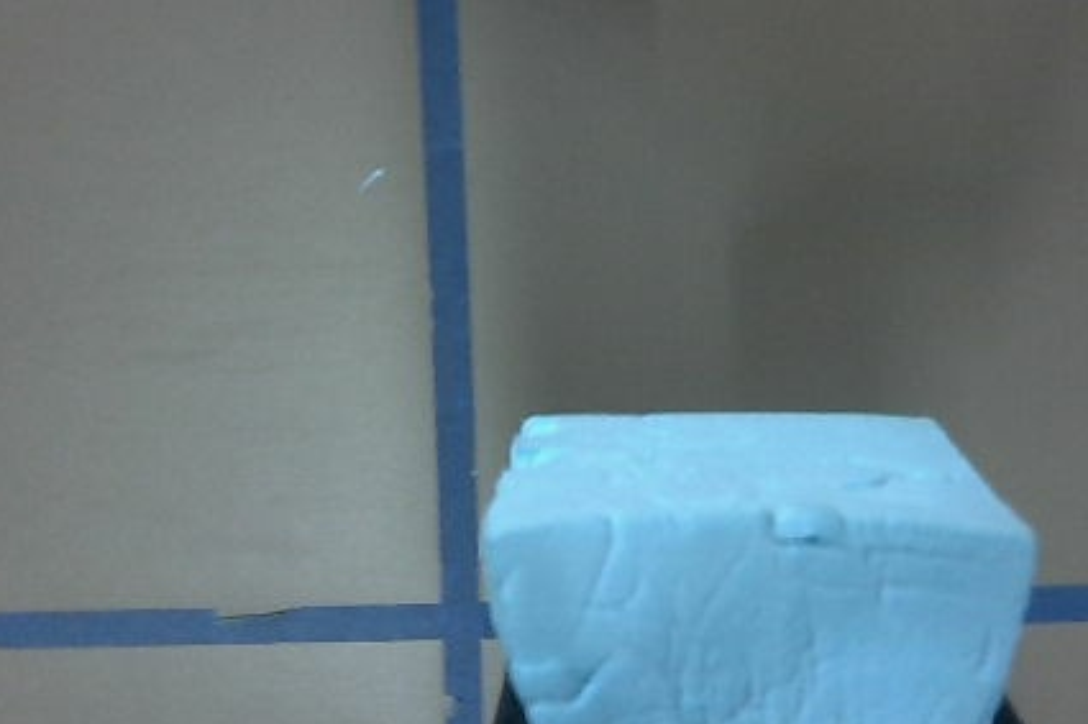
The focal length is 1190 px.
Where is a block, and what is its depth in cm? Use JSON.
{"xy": [759, 615], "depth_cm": 13.3}
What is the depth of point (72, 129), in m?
0.300
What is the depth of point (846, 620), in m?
0.132
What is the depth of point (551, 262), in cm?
30.0
